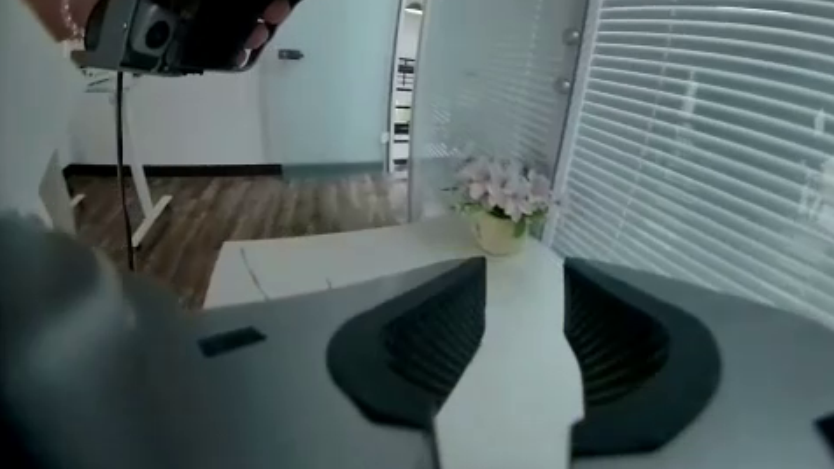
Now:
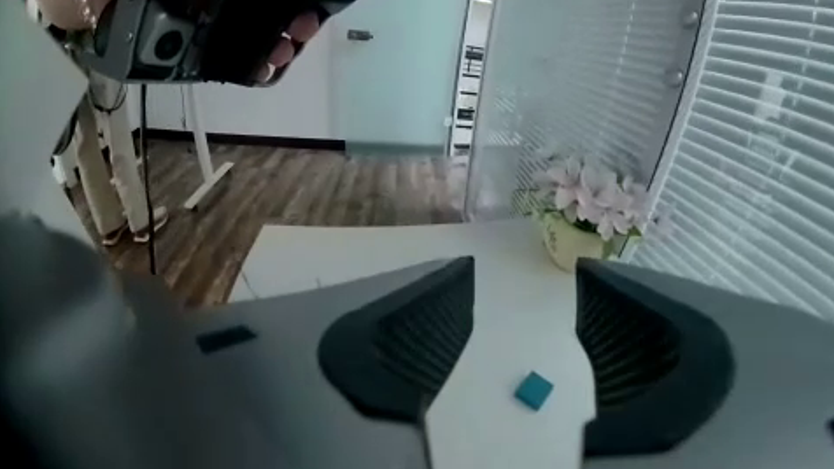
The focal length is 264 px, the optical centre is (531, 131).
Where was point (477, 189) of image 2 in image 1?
[419, 203]
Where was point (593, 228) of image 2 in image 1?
[504, 213]
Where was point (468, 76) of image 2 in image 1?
[402, 89]
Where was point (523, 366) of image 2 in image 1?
hidden
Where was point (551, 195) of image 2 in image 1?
[467, 190]
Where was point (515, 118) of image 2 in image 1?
[451, 130]
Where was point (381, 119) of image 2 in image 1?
[316, 140]
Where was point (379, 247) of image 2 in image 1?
[328, 251]
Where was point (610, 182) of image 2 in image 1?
[515, 174]
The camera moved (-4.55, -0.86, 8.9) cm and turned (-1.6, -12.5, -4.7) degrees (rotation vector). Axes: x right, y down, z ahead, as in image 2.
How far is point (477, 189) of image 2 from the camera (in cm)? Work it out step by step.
Match in image 1: (419, 203)
Lens distortion: small
Without the rotation = (419, 203) rotated by (1.6, 12.5, 4.7) degrees = (478, 184)
Disparity in y = 184 - 189 = -5 px, too small to triangulate
Depth ≈ 138.5 cm
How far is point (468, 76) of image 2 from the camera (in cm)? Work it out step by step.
Match in image 1: (402, 89)
Lens distortion: small
Without the rotation = (402, 89) rotated by (1.6, 12.5, 4.7) degrees = (471, 77)
Disparity in x = 471 - 468 = 3 px, too small to triangulate
Depth ≈ 235.9 cm
